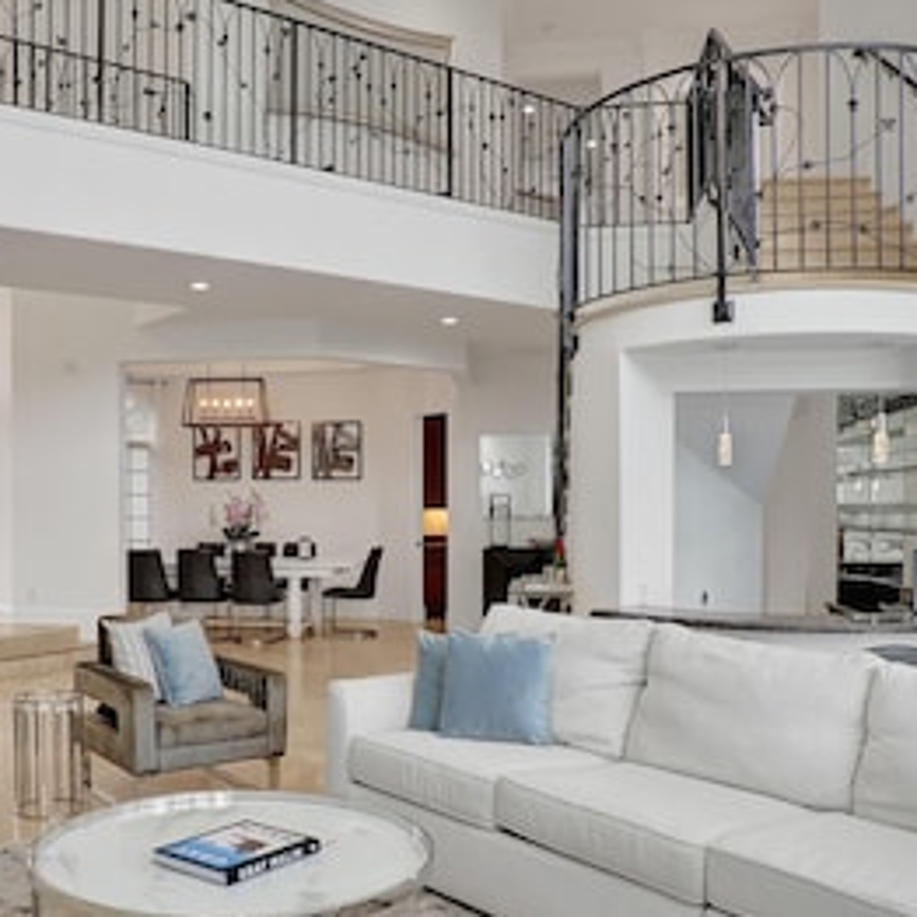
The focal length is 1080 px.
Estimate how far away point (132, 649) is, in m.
4.723
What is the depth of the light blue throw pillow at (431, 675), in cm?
408.6
